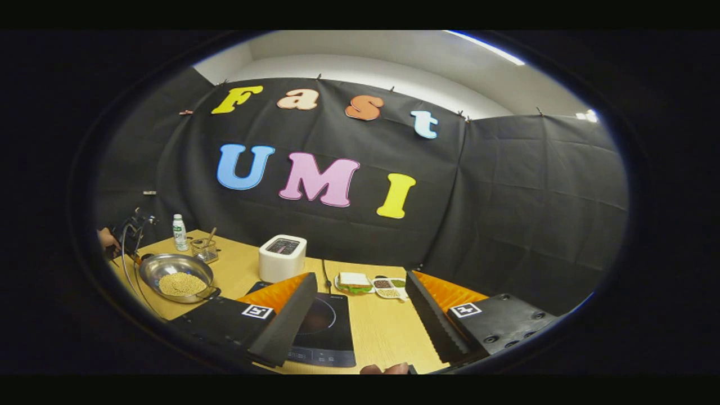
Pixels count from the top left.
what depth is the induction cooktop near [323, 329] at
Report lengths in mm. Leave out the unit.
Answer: 290
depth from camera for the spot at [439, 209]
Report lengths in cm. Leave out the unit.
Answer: 87.7
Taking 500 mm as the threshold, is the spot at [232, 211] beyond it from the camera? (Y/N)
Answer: Y.
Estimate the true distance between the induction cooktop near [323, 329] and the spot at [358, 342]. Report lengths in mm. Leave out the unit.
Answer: 88
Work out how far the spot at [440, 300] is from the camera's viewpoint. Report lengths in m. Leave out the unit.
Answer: 0.086
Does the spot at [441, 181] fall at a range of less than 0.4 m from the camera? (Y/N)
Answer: N.
